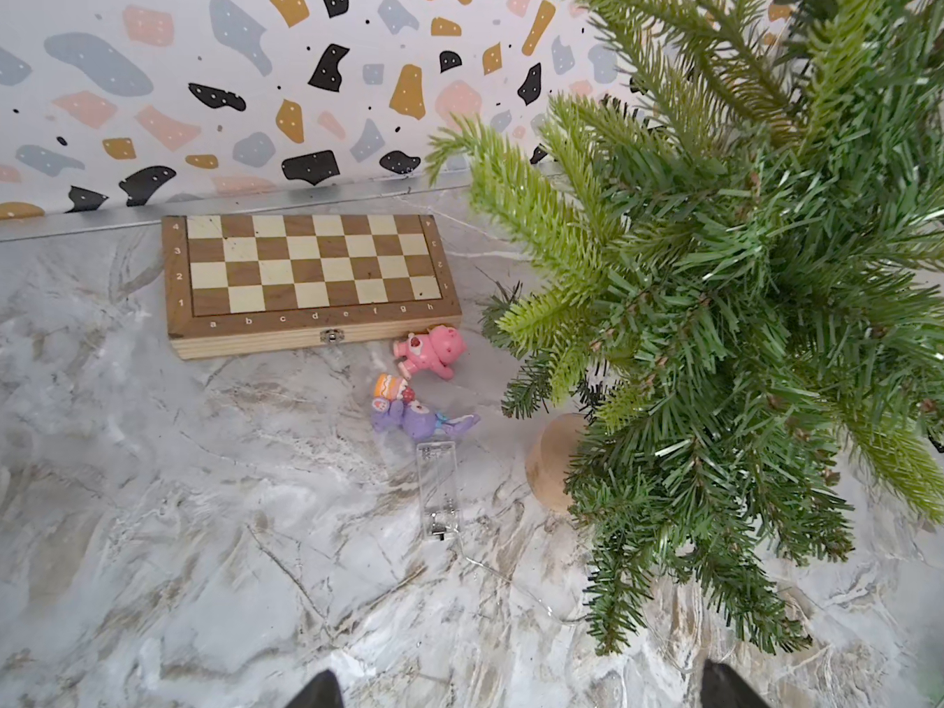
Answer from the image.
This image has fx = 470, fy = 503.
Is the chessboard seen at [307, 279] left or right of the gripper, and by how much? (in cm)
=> Looks like 19.6 centimeters left.
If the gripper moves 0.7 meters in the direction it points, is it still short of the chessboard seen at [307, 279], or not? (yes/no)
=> No.
